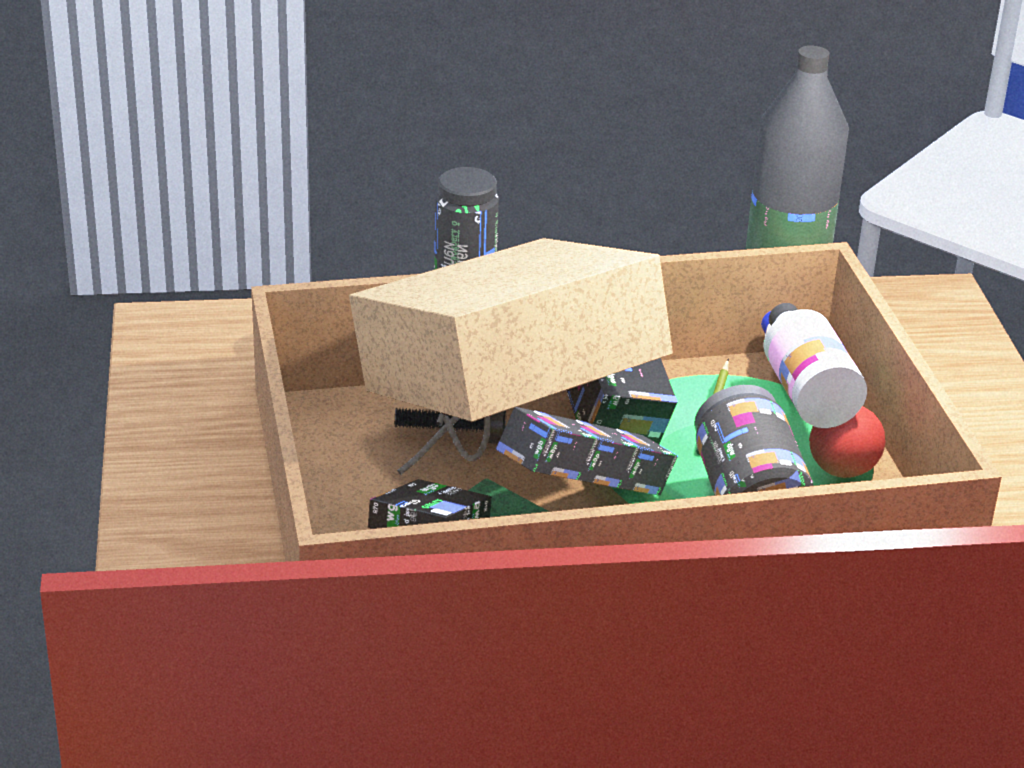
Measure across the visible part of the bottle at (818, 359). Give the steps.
True size ≈ 6.4 cm
Endpoints: (781, 381), (842, 345)
Size in the image = sqrt((842 - 781)^2 + (381 - 345)^2) = 71 px
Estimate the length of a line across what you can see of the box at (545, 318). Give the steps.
True size ≈ 28.3 cm
Endpoints: (363, 371), (662, 285)
Size in the image = sqrt((662 - 363)^2 + (371 - 285)^2) = 311 px
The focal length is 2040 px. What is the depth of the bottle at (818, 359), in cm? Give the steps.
Distance from the camera = focal length * true size / size in the image = 2040 * 6.4 / 71 = 183.9 cm
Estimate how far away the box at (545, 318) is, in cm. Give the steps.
Distance from the camera = focal length * true size / size in the image = 2040 * 28.3 / 311 = 185.6 cm
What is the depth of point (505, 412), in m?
1.939
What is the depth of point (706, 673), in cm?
156.6
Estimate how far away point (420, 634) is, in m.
1.508
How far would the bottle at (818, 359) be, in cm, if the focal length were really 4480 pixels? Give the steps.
Distance from the camera = focal length * true size / size in the image = 4480 * 6.4 / 71 = 403.8 cm
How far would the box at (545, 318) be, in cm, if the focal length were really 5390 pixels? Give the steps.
Distance from the camera = focal length * true size / size in the image = 5390 * 28.3 / 311 = 490.5 cm
